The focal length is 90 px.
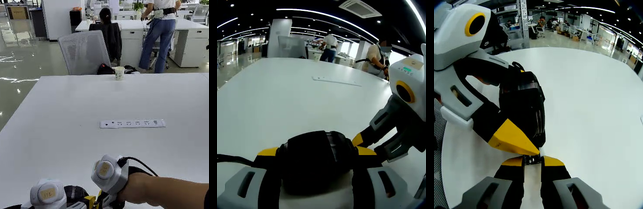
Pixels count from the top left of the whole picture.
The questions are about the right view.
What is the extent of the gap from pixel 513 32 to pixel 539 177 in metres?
1.620

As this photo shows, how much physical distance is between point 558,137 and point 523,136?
3.31 inches

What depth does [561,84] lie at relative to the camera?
0.223m

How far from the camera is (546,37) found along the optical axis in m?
3.142

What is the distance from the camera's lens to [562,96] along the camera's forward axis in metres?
0.199

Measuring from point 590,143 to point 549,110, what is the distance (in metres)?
0.101

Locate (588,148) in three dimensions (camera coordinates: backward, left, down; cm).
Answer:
(-13.2, -9.0, 7.5)

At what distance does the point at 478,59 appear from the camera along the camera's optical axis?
107mm

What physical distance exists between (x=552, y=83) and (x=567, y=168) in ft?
0.609

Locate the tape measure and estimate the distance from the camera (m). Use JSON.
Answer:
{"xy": [523, 102], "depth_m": 0.091}

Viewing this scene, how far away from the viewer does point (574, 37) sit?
3.048m

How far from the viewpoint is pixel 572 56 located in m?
0.329

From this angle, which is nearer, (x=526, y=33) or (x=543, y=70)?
(x=543, y=70)

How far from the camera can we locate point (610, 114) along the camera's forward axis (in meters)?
0.170

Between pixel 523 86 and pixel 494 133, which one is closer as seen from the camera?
pixel 494 133

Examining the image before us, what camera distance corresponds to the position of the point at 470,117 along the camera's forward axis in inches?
2.38

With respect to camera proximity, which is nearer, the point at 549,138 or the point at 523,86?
the point at 523,86

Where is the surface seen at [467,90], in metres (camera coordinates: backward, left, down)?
(-0.071, 0.069, -0.015)
